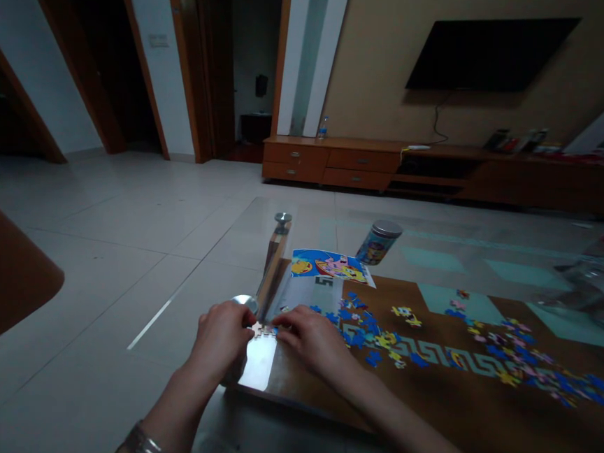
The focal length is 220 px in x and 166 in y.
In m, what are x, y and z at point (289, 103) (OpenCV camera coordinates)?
(-0.102, -1.266, 1.647)

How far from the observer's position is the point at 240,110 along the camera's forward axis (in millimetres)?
2542

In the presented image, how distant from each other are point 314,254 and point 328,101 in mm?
1767

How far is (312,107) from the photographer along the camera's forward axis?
167.4 centimetres

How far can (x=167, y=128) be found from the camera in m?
1.859

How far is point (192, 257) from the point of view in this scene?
0.972 metres

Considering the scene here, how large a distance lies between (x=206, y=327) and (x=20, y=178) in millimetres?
2332

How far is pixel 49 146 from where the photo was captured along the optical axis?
1.522m

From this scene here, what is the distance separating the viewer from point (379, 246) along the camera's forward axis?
1.558ft

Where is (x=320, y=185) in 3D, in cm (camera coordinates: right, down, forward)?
(13.7, -45.2, 182.8)

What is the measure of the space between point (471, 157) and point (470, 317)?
1570 mm

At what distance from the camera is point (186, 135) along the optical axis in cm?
193.1

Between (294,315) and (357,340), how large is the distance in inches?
4.41

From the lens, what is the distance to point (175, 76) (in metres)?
1.556

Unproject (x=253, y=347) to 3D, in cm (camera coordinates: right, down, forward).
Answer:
(-16.5, 53.1, 73.0)

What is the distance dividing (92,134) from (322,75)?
2264 mm

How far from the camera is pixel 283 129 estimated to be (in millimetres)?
1798

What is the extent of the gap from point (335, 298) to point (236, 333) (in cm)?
20.9
